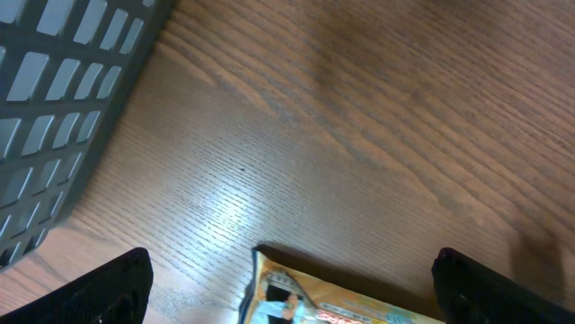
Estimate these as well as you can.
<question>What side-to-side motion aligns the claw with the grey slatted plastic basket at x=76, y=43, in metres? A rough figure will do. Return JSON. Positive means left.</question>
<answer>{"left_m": 0.11}</answer>
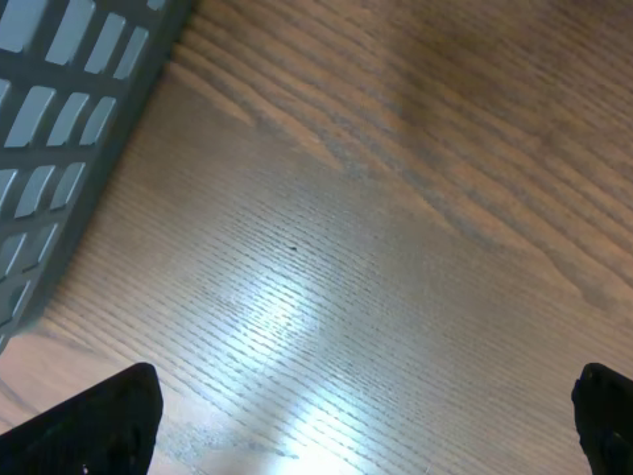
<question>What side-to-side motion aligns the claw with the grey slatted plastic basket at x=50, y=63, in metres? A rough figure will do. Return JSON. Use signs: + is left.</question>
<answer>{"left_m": 0.11}</answer>
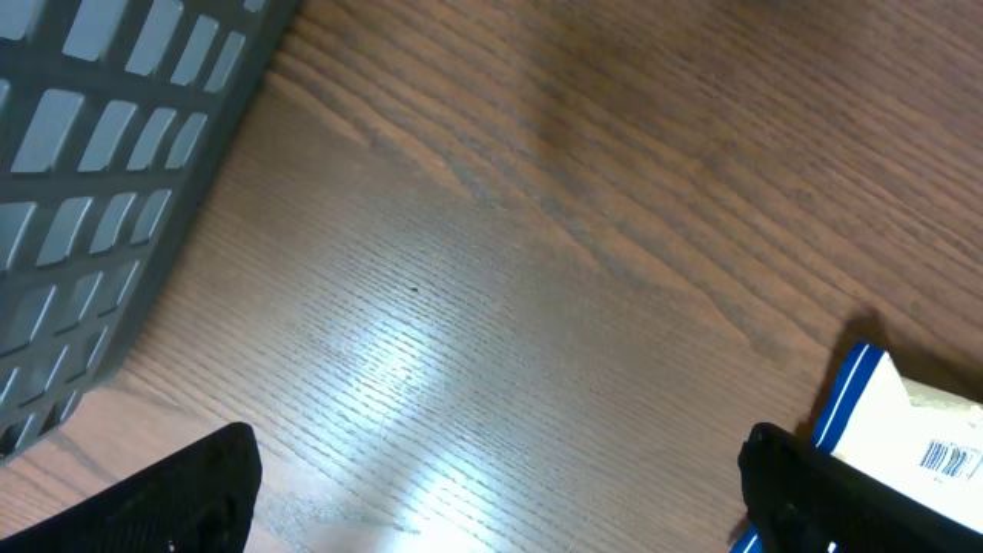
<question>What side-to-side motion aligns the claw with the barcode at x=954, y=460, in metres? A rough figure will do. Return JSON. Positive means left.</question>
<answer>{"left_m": -0.24}</answer>
